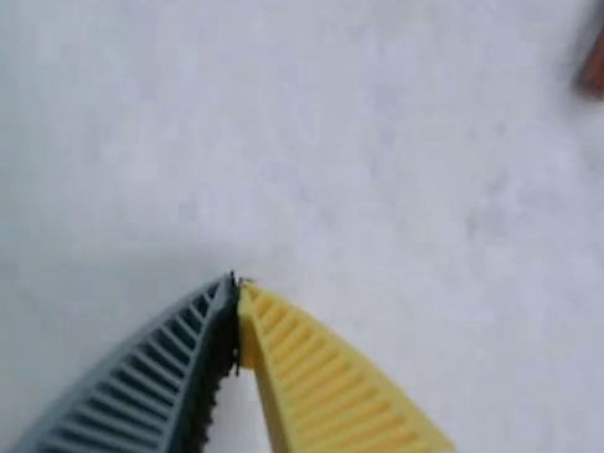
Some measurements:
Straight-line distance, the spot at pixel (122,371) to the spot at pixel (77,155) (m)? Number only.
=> 0.064
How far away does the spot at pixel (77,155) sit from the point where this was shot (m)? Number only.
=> 0.137
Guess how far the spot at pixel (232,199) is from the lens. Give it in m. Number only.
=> 0.137
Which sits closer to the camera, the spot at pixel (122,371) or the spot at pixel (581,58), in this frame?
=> spot at pixel (122,371)
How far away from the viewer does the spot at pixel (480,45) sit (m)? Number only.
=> 0.135
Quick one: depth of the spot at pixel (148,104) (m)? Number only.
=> 0.137
